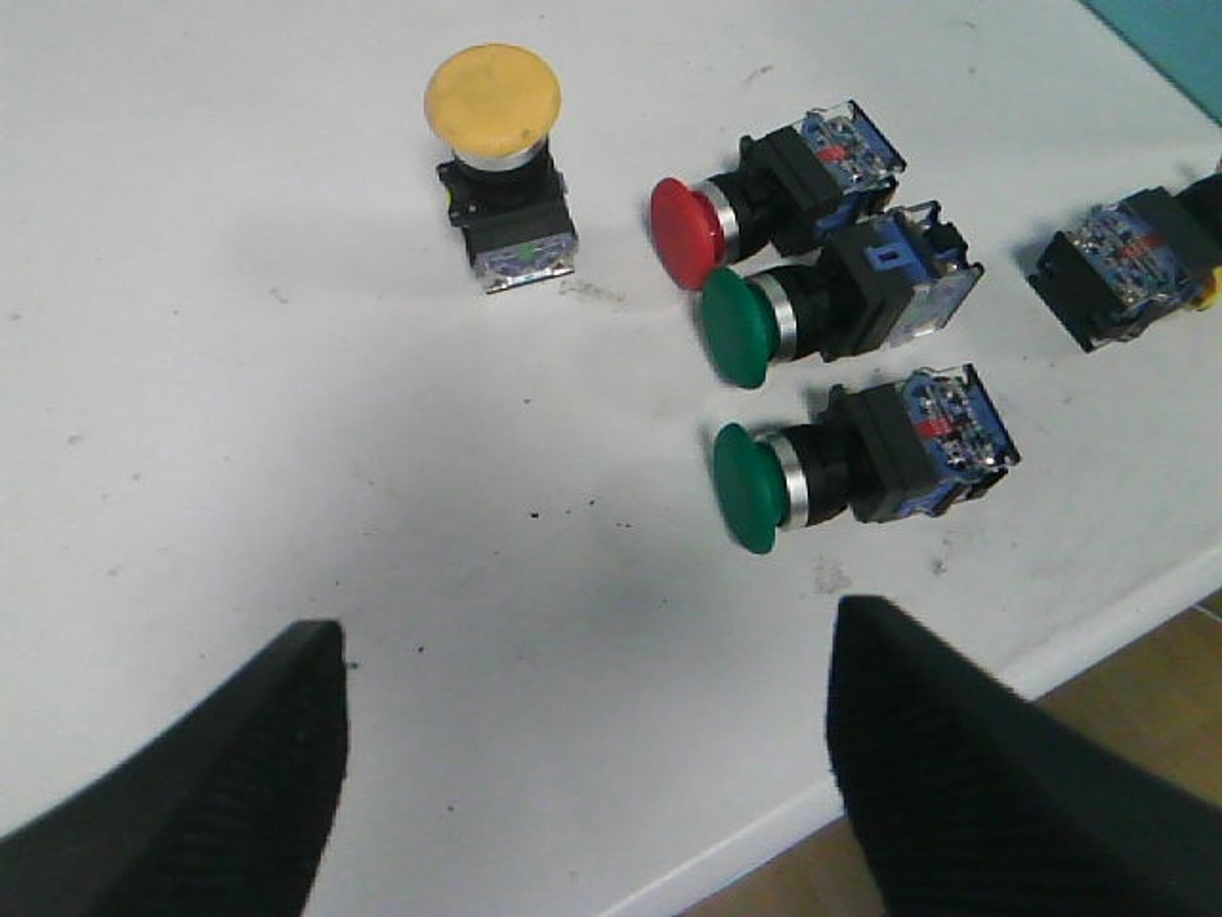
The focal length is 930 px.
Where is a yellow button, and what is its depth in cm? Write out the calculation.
Position in the image: (493, 96)
Edge pixels: (426, 101), (558, 101)
Span in pixels = 558 - 426 = 132 px
True span ≈ 3.5 cm
Depth = focal length × true span / span in pixels = 930 × 3.5 / 132 = 24.7 cm
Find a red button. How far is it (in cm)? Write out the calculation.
Position in the image: (690, 239)
Edge pixels: (668, 177), (703, 284)
Span in pixels = √((703 - 668)² + (284 - 177)²) = 113 px
True span ≈ 3.5 cm
Depth = focal length × true span / span in pixels = 930 × 3.5 / 113 = 28.8 cm
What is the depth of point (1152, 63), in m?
0.343
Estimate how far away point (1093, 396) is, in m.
0.299
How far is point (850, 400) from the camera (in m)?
0.262
